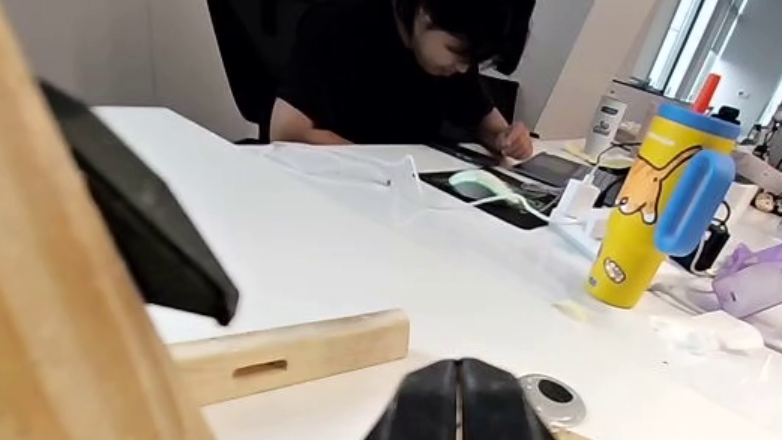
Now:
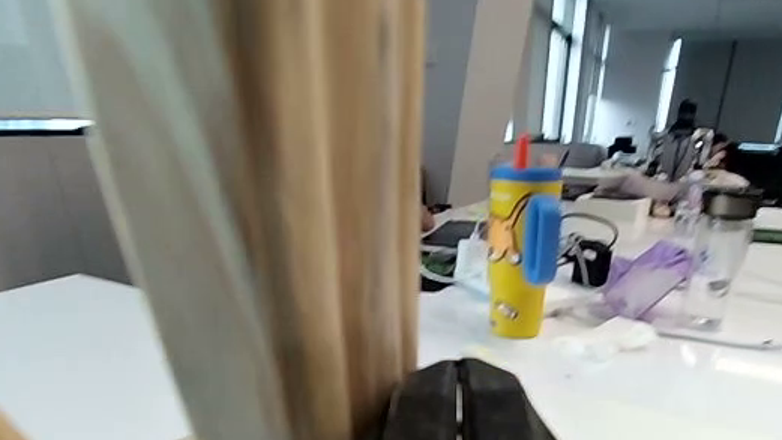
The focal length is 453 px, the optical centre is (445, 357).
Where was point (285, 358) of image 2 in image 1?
moved
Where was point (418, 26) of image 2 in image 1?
out of view
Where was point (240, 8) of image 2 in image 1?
out of view
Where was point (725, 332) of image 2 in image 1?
out of view
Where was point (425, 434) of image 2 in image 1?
on the gripper
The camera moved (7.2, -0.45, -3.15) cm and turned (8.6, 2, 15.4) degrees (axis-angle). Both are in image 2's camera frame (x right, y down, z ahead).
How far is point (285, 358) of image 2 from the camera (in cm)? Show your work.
Match in image 1: it moved, so can't triangulate
Depth by eye ≈ 6.6 cm
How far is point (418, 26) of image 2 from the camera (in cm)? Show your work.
Match in image 1: out of view, so can't triangulate
Depth by eye ≈ 8.0 cm
